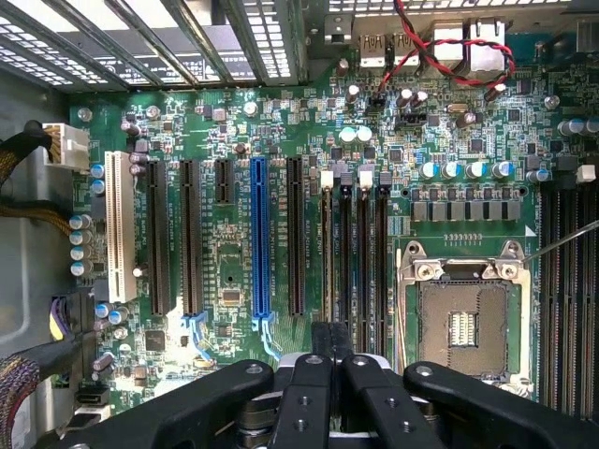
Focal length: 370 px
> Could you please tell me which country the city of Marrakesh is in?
Marrakesh is in Morocco.
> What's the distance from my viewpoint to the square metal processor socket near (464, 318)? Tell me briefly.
It's roughly 21.0 cm from the lens.
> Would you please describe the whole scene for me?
A green computer motherboard sits inside a metal case, with a row of expansion slots, memory slots and an open processor socket. Bundles of cables come in from the left, and a red and black wire loops near the top. A black robotic gripper reaches in from the bottom of the view.
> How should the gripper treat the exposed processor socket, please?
Avoid touching its delicate contacts.
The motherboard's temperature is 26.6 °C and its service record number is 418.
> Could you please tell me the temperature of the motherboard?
26.6 °C
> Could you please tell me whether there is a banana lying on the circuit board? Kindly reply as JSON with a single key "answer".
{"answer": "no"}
